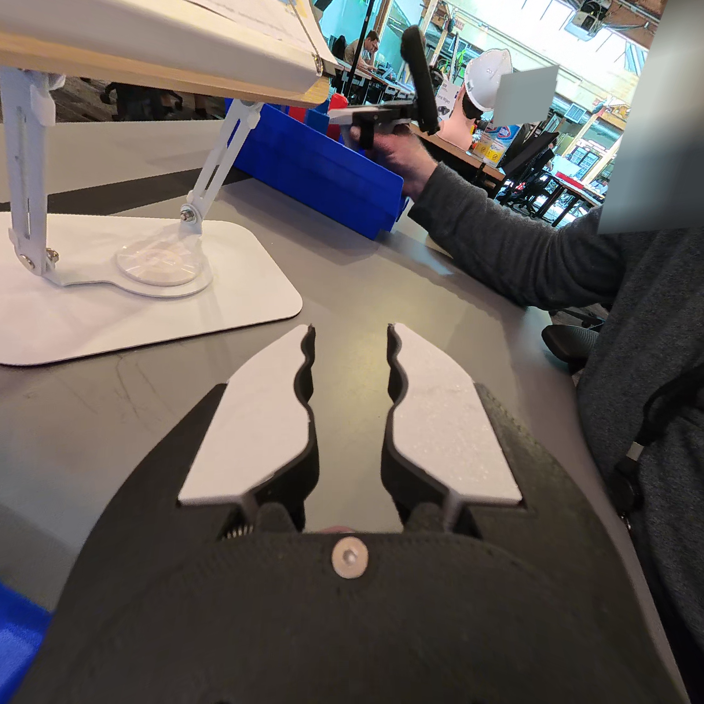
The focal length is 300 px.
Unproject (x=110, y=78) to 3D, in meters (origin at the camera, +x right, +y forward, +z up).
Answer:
(-0.103, 0.126, 0.117)

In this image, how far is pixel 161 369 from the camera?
20.8 centimetres

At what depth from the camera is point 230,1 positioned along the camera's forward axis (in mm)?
161

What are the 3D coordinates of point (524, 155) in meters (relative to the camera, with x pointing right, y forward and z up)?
(1.083, 1.854, 1.235)

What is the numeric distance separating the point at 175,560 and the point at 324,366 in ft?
0.706

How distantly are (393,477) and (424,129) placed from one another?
1.885ft

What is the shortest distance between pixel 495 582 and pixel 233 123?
1.045 ft

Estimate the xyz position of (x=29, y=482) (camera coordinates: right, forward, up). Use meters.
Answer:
(-0.158, 0.145, -0.064)

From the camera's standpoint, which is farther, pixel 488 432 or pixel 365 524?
pixel 365 524

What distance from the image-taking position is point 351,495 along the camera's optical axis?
0.198 meters

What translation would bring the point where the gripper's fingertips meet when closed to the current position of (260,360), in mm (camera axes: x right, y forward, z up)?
(-31, -41, -13)

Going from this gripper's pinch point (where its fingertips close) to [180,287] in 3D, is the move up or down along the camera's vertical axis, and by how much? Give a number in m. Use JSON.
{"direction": "up", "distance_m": 0.045}

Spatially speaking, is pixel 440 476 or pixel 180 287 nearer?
pixel 440 476

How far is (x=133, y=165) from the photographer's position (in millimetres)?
369

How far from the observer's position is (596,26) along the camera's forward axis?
462.7 centimetres

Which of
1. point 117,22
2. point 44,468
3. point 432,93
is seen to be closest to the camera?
point 117,22

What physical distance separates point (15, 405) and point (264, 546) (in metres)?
0.204

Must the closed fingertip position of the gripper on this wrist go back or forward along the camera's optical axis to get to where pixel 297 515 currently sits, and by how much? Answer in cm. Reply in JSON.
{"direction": "forward", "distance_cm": 3.5}

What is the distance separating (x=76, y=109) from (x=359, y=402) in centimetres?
296.8

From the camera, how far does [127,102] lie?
5.981ft

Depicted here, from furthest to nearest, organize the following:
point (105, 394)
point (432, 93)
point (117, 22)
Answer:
point (432, 93) → point (105, 394) → point (117, 22)

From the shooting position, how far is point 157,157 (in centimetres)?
40.6

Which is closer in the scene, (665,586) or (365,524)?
(365,524)

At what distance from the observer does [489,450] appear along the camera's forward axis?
0.071 metres

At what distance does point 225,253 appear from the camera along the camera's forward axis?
12.41 inches

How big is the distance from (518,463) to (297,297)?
0.274 m

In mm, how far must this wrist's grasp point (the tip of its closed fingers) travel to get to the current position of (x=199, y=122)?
648
